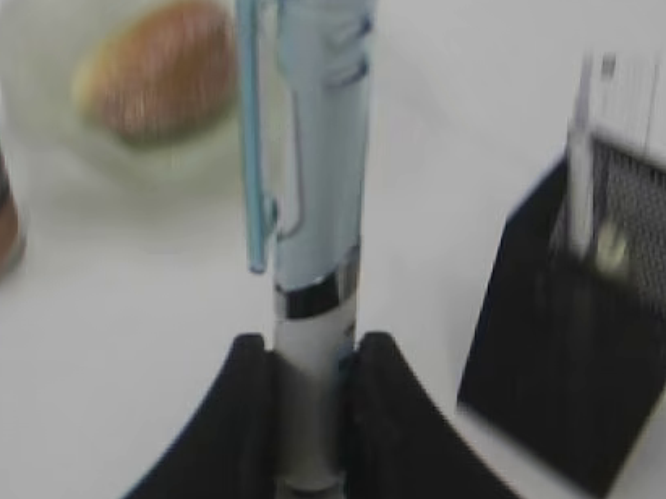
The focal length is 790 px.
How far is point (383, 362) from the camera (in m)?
0.105
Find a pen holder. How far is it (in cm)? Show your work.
Pixel: (580, 342)
Edge pixels: (515, 439), (659, 167)
Apparent size = √((659 - 515)² + (439 - 167)²) = 308 px
True size ≈ 12.9 cm
Depth = focal length · true size / apparent size = 790 · 12.9 / 308 = 33.1 cm
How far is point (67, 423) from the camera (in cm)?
34.2
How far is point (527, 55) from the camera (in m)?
0.551
